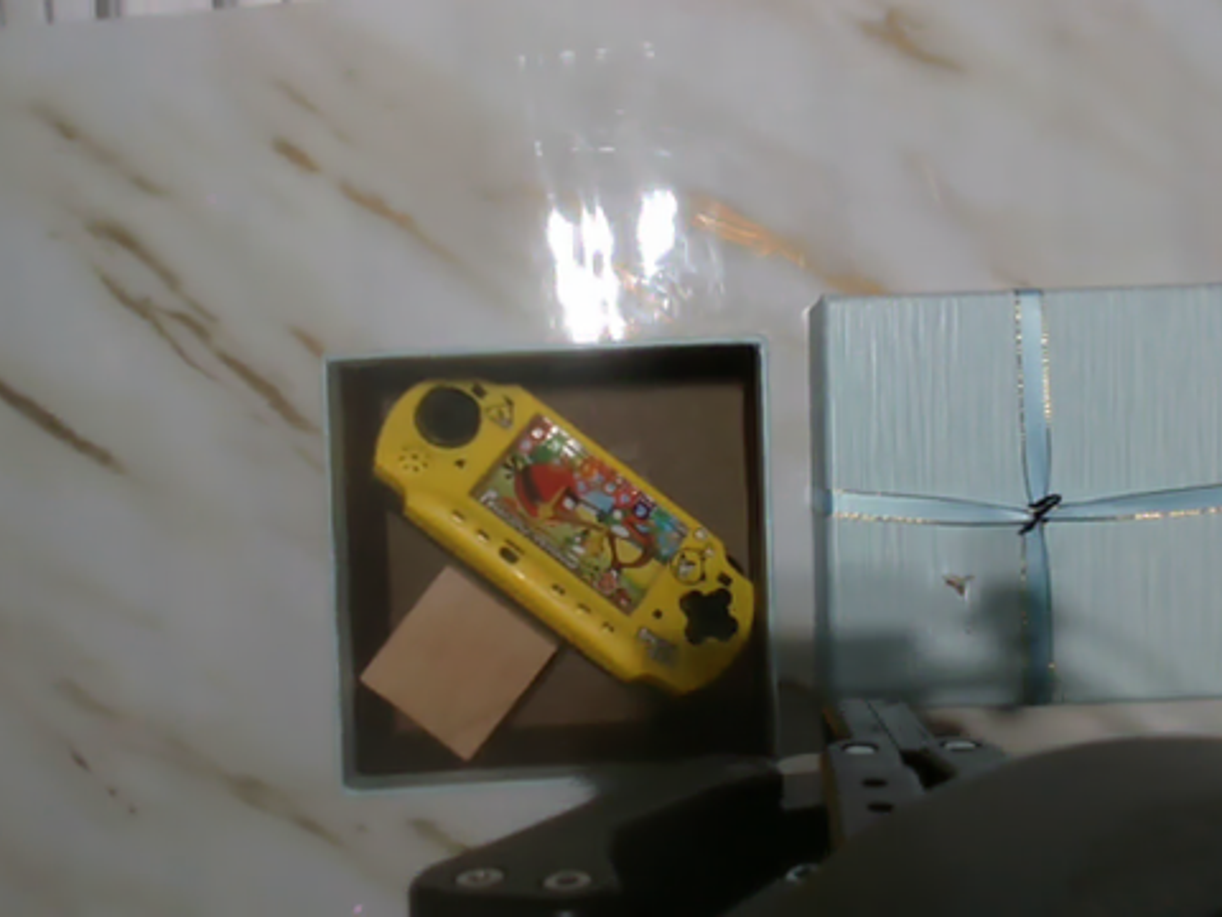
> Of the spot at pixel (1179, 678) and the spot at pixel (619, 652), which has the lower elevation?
The spot at pixel (1179, 678) is lower.
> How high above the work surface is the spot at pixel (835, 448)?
Its height is 3.0 centimetres.
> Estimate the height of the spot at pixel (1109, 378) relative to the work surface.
Its height is 3.3 centimetres.
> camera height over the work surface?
The camera is at 44.5 centimetres.
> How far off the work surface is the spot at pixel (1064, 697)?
Its height is 2.2 centimetres.
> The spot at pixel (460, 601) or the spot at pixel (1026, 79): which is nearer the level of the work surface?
The spot at pixel (1026, 79) is lower.
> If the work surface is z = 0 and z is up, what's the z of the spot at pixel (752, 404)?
It's 0.0 centimetres up.
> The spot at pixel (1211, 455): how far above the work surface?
Its height is 3.0 centimetres.
